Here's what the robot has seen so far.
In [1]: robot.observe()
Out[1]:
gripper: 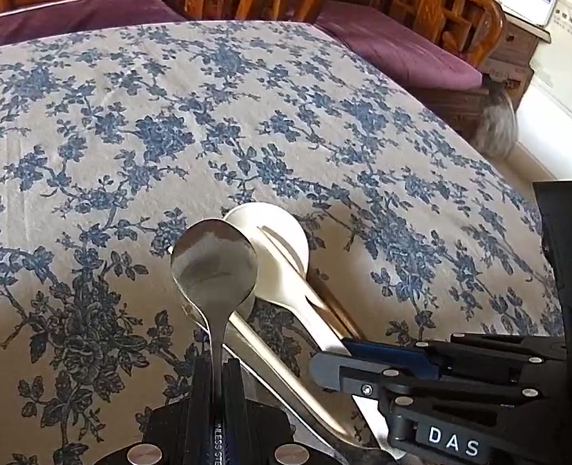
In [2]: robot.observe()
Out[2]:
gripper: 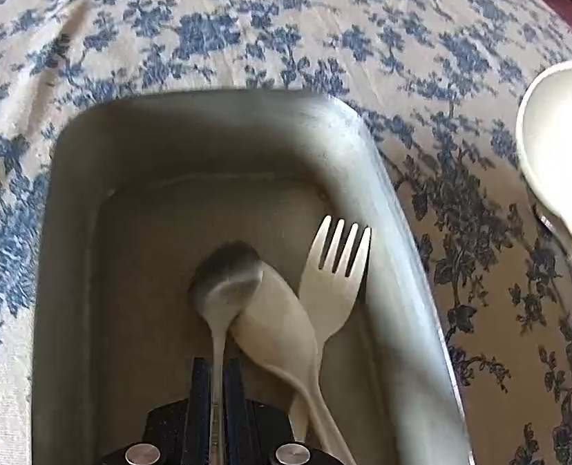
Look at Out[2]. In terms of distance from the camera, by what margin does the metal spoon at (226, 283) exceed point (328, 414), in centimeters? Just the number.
2.3
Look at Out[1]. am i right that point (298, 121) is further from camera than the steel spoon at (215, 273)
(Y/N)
Y
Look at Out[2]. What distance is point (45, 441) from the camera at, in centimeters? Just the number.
9.0
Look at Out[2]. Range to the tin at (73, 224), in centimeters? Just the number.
14.9
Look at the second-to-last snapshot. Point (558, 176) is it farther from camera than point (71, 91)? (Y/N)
Y
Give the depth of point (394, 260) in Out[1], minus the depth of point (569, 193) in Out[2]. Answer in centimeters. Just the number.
17.9
